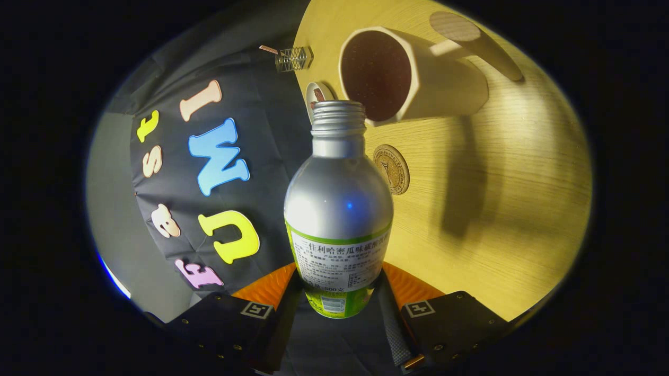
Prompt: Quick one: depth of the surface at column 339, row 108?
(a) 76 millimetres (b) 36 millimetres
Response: a

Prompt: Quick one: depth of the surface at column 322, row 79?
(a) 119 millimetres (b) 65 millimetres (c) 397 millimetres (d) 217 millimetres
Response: c

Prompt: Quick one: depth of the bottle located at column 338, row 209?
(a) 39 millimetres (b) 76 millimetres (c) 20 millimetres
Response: b

